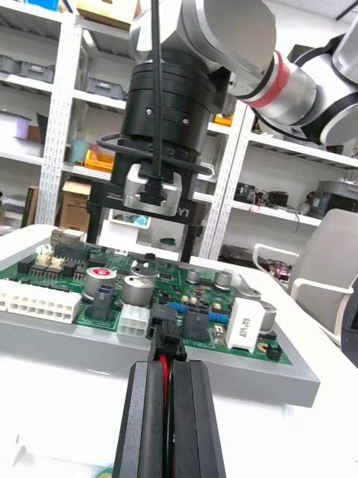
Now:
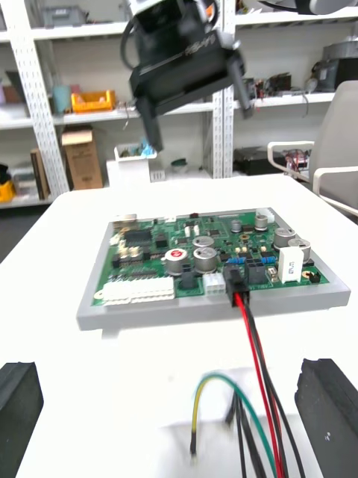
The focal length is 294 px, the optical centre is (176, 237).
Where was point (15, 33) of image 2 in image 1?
[58, 88]
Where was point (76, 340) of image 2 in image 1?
out of view
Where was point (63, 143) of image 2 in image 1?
[64, 188]
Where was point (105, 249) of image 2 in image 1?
[25, 254]
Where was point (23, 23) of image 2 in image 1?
[69, 83]
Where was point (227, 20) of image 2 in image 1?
[243, 133]
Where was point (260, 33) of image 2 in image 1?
[268, 154]
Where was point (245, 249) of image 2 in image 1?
[194, 301]
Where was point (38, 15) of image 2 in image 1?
[85, 81]
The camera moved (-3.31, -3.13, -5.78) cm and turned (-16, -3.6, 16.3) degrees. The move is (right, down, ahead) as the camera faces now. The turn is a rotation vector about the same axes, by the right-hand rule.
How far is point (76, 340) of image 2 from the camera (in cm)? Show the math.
Same point in image 1: out of view, so can't triangulate
Estimated depth ≈ 37.5 cm
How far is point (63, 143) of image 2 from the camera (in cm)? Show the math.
Same point in image 1: (64, 188)
Lens distortion: small
Without the rotation = (64, 188) rotated by (16, 3.6, -16.3) degrees = (56, 135)
Disparity in y = 135 − 143 = -8 px, too small to triangulate
Estimated depth ≈ 227.0 cm
